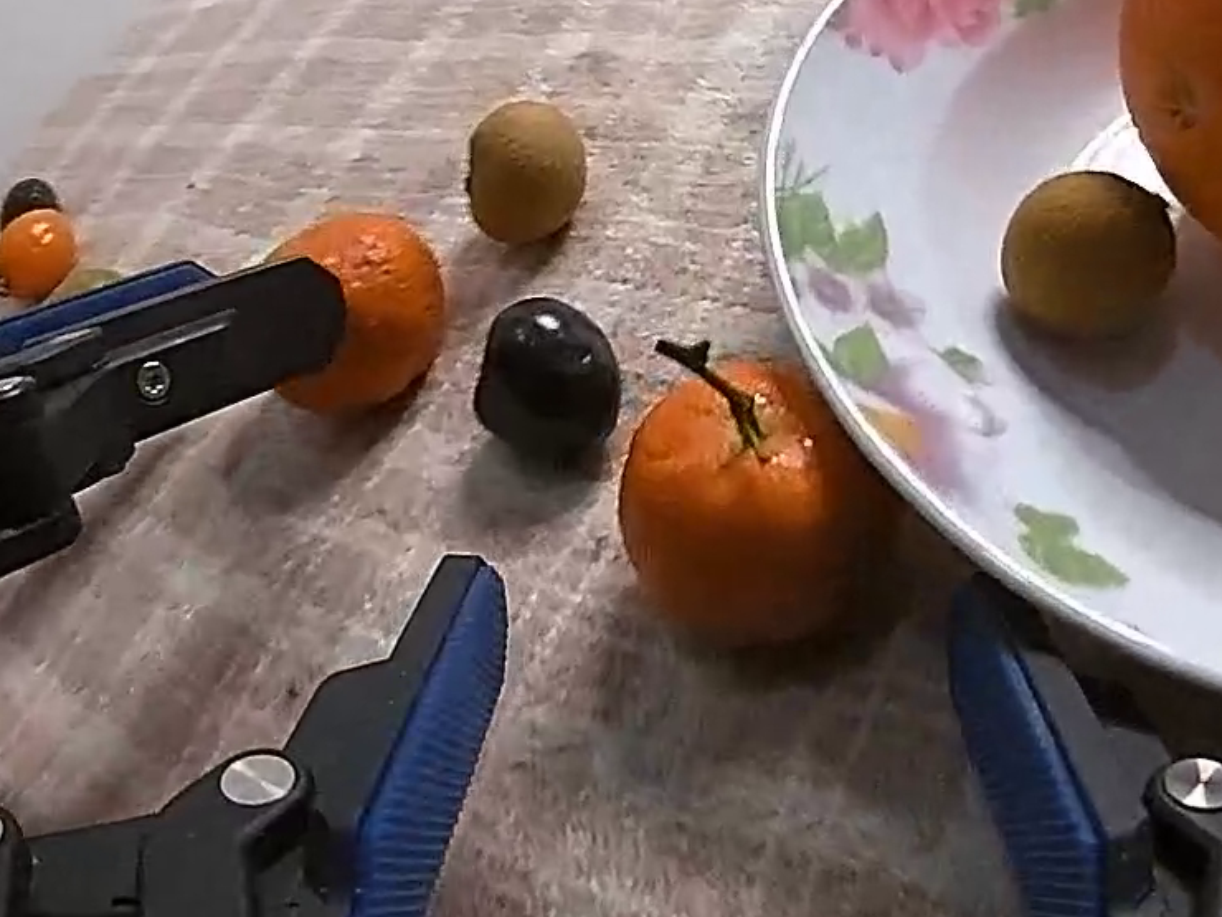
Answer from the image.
**Ignore everything else; how wide is the dark fruit at (547, 384)?**
about 2.4 cm

**I need the actual distance from the floral plate at (877, 210) to the small brown fruit at (1087, 251), not the on-screen one.**
about 3.3 cm

**From the camera's point of view, which is nearer: the small brown fruit at (1087, 251) or the dark fruit at (547, 384)?**
the small brown fruit

**Is the stemmed mandarin at (753, 499) or the floral plate at (877, 210) the nearer one?**
the stemmed mandarin

